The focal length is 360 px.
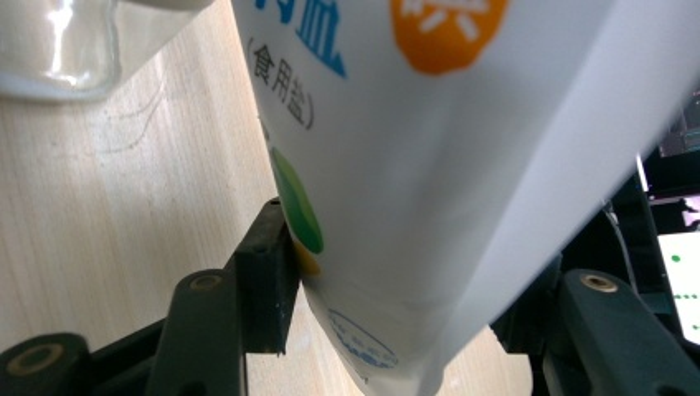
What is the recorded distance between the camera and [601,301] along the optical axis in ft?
0.209

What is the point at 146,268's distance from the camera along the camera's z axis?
0.134 meters

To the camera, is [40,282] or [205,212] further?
[205,212]

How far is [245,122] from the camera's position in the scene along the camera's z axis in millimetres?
187

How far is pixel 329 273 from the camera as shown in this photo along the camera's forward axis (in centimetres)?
7.3

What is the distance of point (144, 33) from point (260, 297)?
14.0 centimetres

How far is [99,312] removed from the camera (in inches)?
4.72

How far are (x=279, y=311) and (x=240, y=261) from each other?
0.52 inches

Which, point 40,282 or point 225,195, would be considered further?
point 225,195

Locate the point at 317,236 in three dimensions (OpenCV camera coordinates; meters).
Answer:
(-0.006, 0.008, 0.069)

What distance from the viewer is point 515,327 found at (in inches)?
3.06

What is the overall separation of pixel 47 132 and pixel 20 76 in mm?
19

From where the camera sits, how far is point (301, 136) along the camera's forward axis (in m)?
0.057

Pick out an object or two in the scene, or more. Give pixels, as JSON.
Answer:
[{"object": "bag", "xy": [430, 165]}]

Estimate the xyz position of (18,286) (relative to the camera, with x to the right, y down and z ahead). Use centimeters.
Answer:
(-9.8, 2.6, 10.6)

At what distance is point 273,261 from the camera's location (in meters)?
0.072

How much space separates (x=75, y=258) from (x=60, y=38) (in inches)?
3.10

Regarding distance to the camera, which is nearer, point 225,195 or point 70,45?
point 70,45
